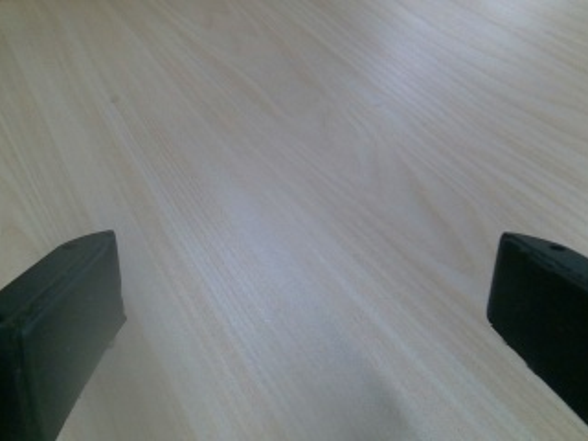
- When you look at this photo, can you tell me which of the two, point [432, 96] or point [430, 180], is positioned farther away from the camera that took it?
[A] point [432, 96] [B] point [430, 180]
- A
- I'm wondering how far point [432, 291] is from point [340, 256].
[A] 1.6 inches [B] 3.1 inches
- A
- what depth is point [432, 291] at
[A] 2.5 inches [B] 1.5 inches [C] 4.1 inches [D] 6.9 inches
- D
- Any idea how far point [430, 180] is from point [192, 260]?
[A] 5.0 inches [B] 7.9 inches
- A
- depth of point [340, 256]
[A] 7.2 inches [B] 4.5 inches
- A
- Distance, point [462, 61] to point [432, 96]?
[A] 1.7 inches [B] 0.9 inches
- A
